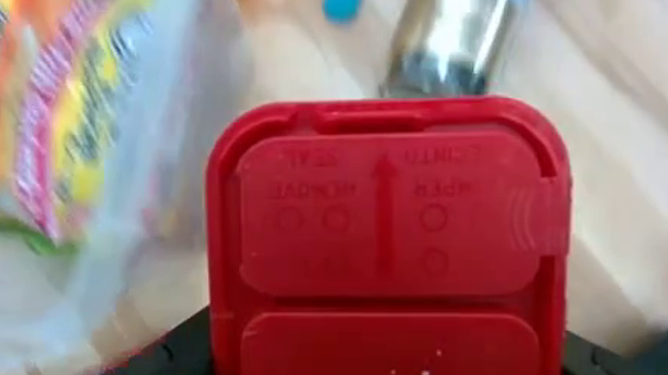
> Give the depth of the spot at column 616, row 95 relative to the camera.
That's 28.9 cm.
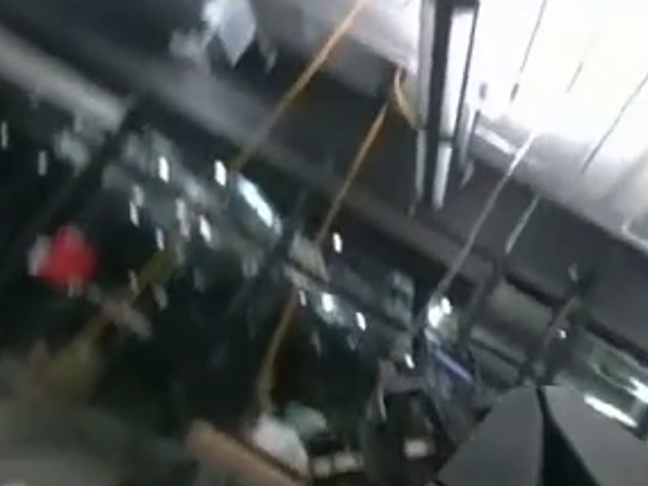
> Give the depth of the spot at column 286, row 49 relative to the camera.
That's 530.2 cm.
